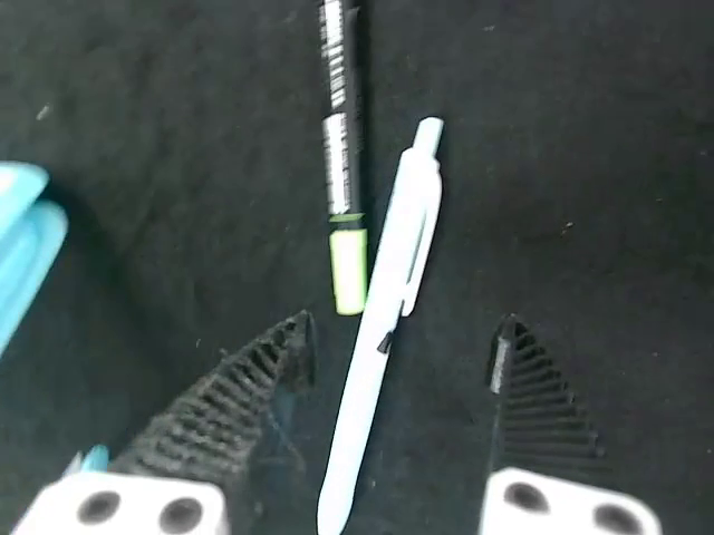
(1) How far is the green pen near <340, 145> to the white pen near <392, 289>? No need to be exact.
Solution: Close to 5 cm.
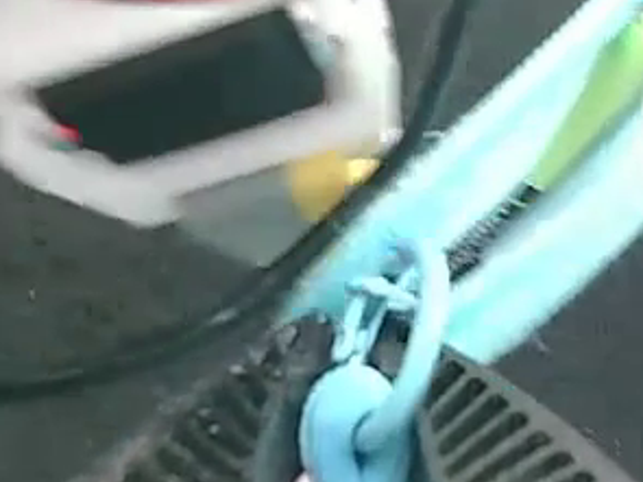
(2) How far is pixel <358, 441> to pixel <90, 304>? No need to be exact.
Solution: Close to 22 cm.
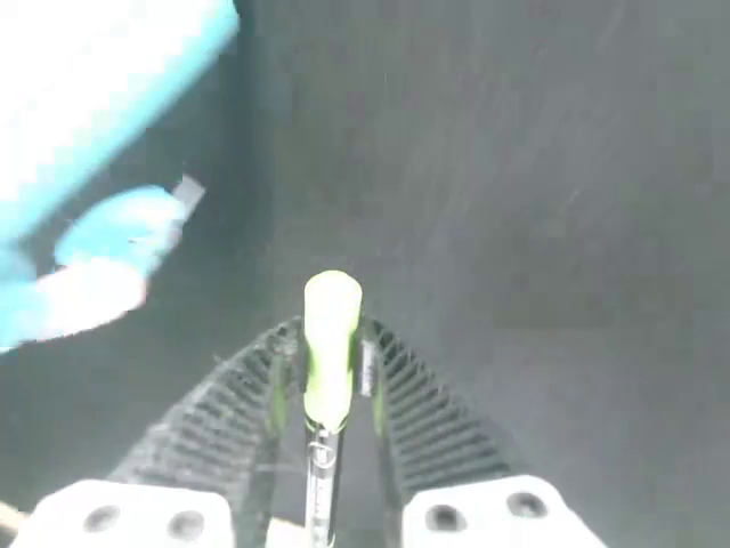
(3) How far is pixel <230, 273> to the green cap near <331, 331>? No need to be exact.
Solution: Close to 12 cm.
